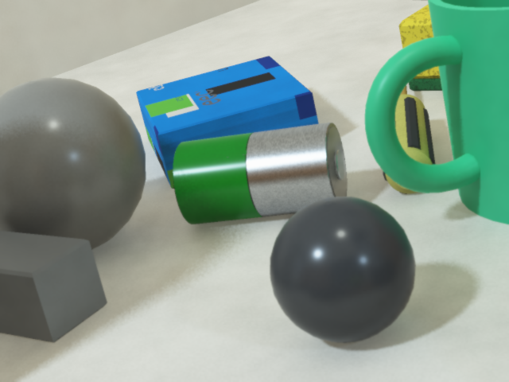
From the lens, the battery at (258, 173) is about 41.6 centimetres away.
From the camera's viewpoint, the closer of the ball at (67, 161) and the box at (223, 106) is the ball.
The mug at (468, 105) lies at roughly 37.6 centimetres from the camera.
The scene depth at pixel (174, 56) is 72.5 centimetres.
From the viewpoint of this photo, pixel (311, 275) is 30.9 centimetres away.
